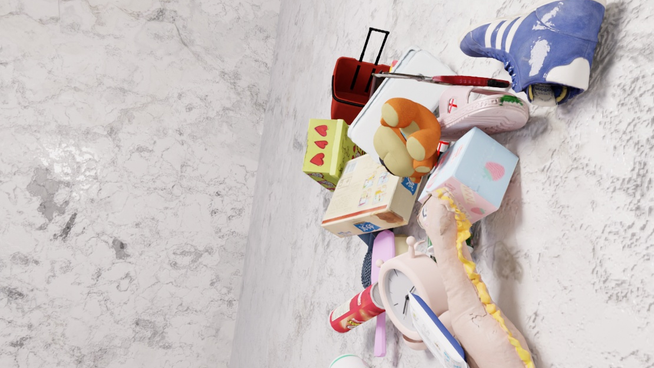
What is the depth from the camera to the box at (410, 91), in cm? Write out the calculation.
Edges: (436, 57), (366, 153)
Actual span across the line of sight ≈ 21.5 cm
Apparent span = sqrt((436 - 366)^2 + (153 - 57)^2) = 119 px
Focal length ≈ 540 px
Distance = focal length * actual span / apparent span = 540 * 21.5 / 119 = 97.6 cm
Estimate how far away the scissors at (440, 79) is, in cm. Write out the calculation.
Edges: (372, 76), (510, 83)
Actual span across the line of sight ≈ 20.3 cm
Apparent span = sqrt((510 - 372)^2 + (83 - 76)^2) = 138 px
Distance = focal length * actual span / apparent span = 540 * 20.3 / 138 = 79.4 cm
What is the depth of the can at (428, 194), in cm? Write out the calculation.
Edges: (431, 173), (472, 252)
Actual span across the line of sight ≈ 13.4 cm
Apparent span = sqrt((472 - 431)^2 + (252 - 173)^2) = 89 px
Distance = focal length * actual span / apparent span = 540 * 13.4 / 89 = 81.3 cm
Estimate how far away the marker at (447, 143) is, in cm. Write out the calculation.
Edges: (454, 99), (440, 159)
Actual span across the line of sight ≈ 10.5 cm
Apparent span = sqrt((454 - 440)^2 + (159 - 99)^2) = 62 px
Distance = focal length * actual span / apparent span = 540 * 10.5 / 62 = 91.5 cm
